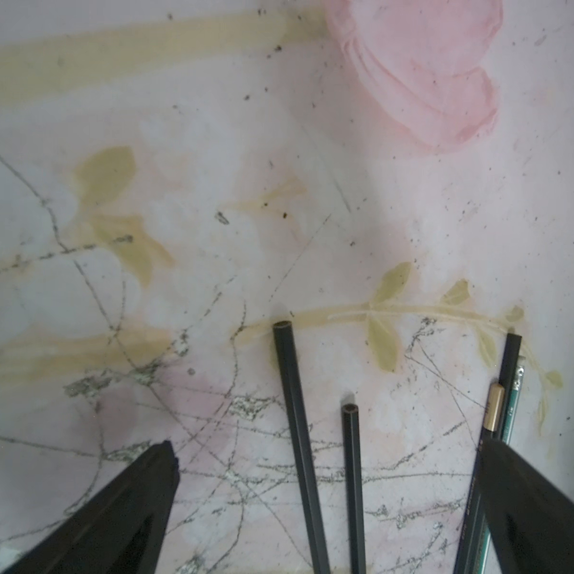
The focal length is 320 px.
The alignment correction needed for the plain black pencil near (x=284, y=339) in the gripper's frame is 0.016 m left and 0.014 m up.
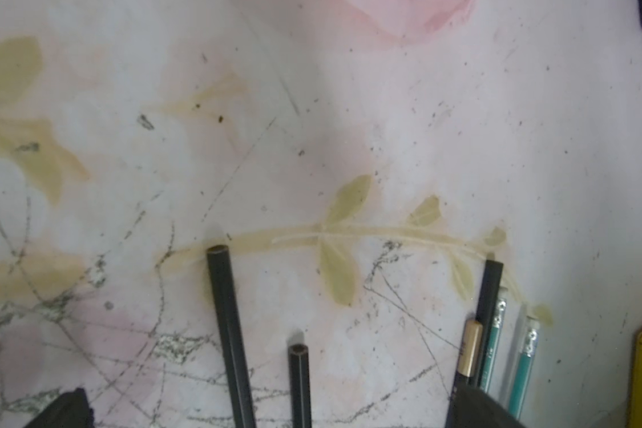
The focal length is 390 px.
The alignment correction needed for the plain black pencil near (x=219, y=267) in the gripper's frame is 0.016 m left and 0.014 m up.
